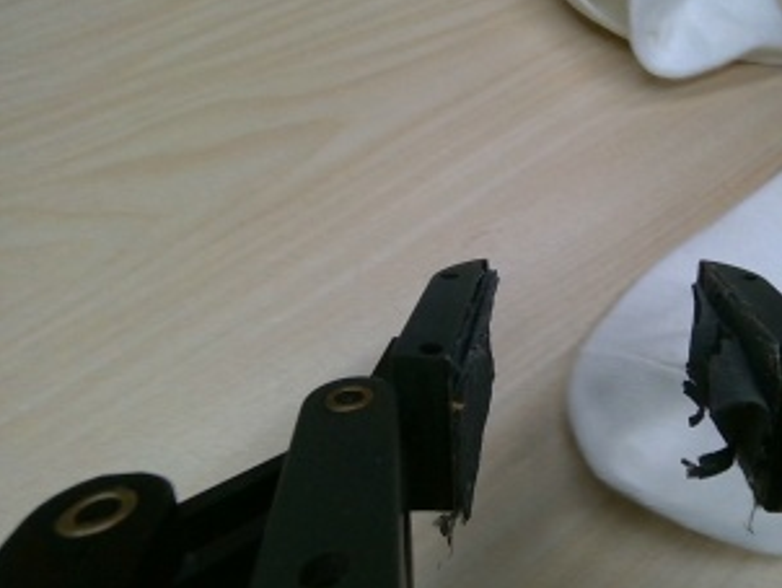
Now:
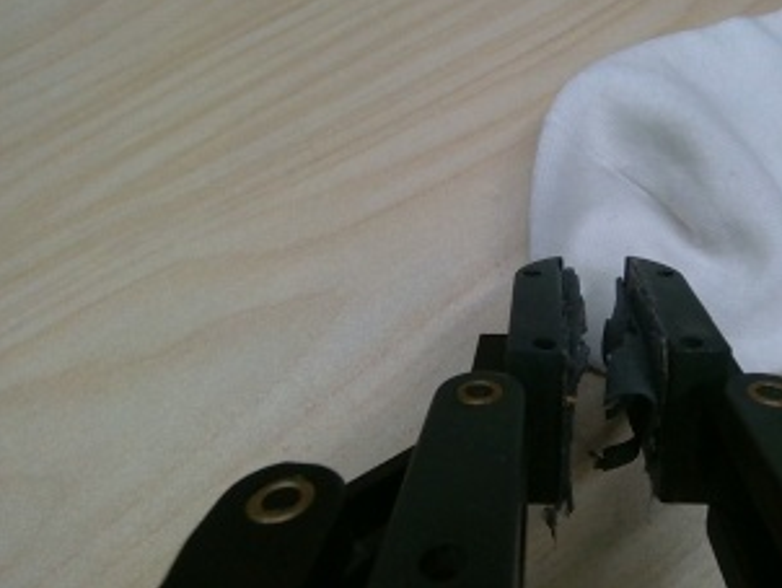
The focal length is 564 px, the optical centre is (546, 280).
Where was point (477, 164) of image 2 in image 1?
[432, 54]
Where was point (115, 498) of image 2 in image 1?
[185, 226]
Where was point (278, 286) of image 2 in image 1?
[294, 116]
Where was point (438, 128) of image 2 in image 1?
[405, 34]
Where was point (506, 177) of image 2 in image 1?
[452, 62]
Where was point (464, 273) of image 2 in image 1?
[424, 112]
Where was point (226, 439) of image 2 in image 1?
[262, 196]
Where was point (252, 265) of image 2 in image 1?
[275, 104]
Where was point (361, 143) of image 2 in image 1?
[350, 40]
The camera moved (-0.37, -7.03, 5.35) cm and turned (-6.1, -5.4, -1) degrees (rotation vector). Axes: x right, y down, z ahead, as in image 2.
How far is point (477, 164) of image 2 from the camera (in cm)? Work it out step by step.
Match in image 1: (432, 54)
Lens distortion: small
With the camera's turn undone = (432, 54) rotated by (6.1, 5.4, 1) degrees = (487, -17)
Shift in y = -17 - 164 = -181 px
Pixels from centre = -17 - 280 = -297 px
Depth = (focal length × move down - pixels from centre × move ahead) / shift = (564 × (-7.03) - (-297) × 5.35) / (-181) = (-3964.92 - (-1588.95)) / (-181) = -2375.97 / (-181) = 13.1 cm
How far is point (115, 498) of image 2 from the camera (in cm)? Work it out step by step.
Match in image 1: (185, 226)
Lens distortion: small
With the camera's turn undone = (185, 226) rotated by (6.1, 5.4, 1) degrees = (252, 163)
Shift in y = 163 - 498 = -335 px
Pixels from centre = 163 - 280 = -117 px
Depth = (focal length × move down - pixels from centre × move ahead) / shift = (564 × (-7.03) - (-117) × 5.35) / (-335) = (-3964.92 - (-625.95)) / (-335) = -3338.97 / (-335) = 10.0 cm
